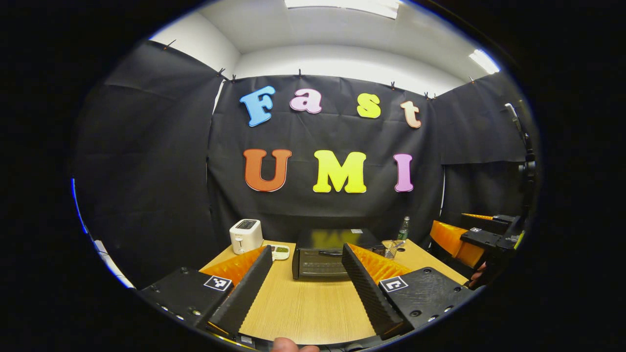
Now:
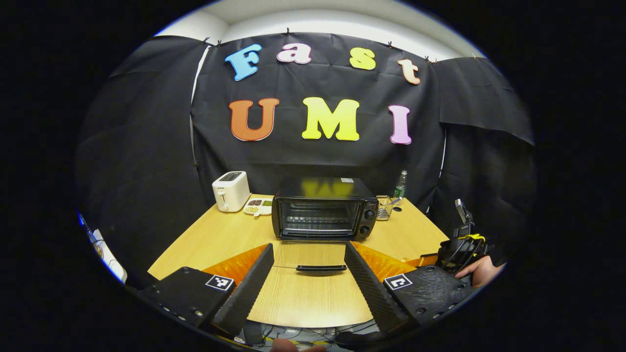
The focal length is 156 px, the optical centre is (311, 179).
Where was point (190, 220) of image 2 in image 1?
[199, 258]
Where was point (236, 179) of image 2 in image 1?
[252, 227]
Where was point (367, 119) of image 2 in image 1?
[373, 170]
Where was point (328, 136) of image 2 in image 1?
[338, 189]
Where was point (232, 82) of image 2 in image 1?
[247, 127]
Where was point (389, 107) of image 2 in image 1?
[394, 157]
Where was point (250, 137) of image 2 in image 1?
[263, 187]
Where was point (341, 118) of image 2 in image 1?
[349, 171]
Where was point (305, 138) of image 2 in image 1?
[316, 192]
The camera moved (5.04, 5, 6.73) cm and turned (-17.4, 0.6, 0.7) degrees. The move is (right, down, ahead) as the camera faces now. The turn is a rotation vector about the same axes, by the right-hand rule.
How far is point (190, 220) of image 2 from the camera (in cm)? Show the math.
In image 1: (199, 258)
Lens distortion: too large to triangulate
Estimated depth ≈ 69.1 cm
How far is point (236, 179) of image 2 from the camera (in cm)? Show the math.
In image 1: (252, 227)
Lens distortion: too large to triangulate
Estimated depth ≈ 63.4 cm
